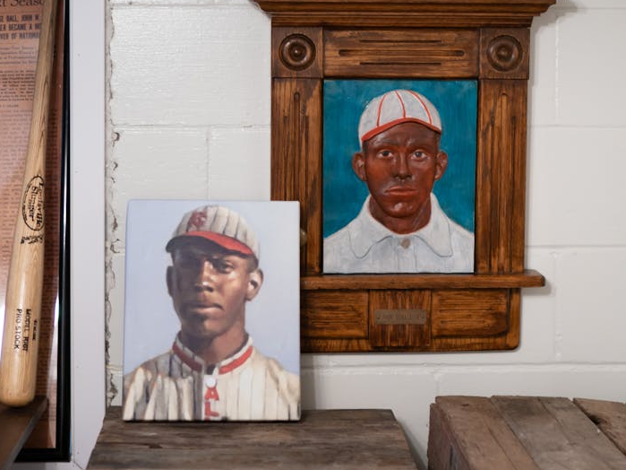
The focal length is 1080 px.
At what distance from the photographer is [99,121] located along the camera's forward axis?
2.38 m

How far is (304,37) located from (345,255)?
48cm

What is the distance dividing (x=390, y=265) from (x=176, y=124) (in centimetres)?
57

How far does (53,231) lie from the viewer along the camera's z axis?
7.93 ft

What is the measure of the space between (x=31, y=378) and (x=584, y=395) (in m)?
1.24

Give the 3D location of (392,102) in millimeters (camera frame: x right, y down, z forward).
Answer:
(175, -290, 2399)

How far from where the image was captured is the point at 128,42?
2.39m

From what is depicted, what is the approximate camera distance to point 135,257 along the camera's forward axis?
2275 millimetres

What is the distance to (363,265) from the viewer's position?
241 cm

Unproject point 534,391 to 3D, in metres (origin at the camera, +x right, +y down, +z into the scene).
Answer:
(0.51, 0.36, 2.48)

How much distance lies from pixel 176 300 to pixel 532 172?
850 mm

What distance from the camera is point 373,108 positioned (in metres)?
2.40

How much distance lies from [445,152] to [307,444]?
2.41ft

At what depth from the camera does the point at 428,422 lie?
245 centimetres

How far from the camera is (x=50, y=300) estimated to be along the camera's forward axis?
2.42 metres

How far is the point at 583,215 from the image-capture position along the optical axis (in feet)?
8.11

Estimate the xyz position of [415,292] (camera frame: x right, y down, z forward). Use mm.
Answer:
(227, 129, 2405)

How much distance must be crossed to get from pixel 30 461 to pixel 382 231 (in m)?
0.94

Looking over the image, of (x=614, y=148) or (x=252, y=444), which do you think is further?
(x=614, y=148)
